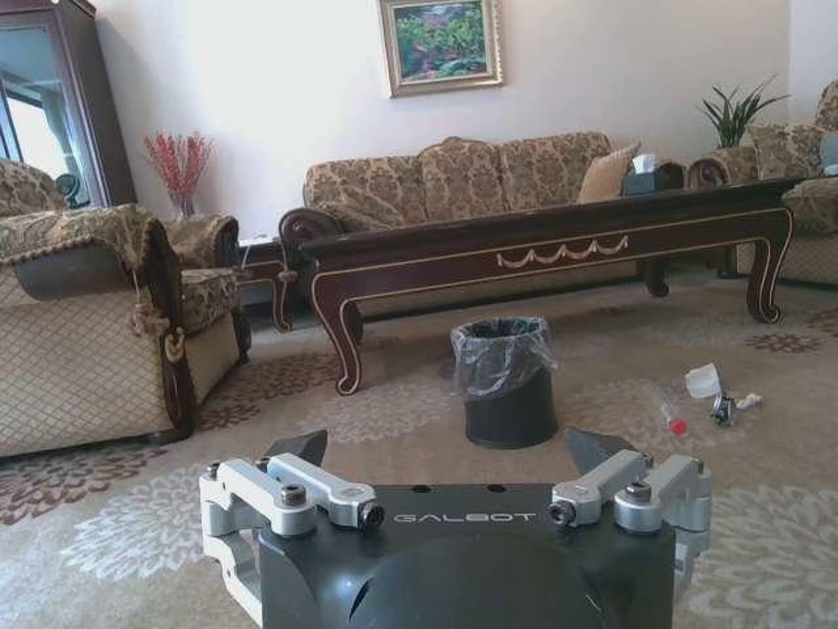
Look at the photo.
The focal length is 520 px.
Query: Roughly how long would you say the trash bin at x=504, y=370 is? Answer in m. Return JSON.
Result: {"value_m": 0.336}
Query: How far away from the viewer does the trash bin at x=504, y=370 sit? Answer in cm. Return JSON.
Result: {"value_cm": 113.2}
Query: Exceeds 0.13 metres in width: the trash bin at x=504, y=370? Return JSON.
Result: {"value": true}
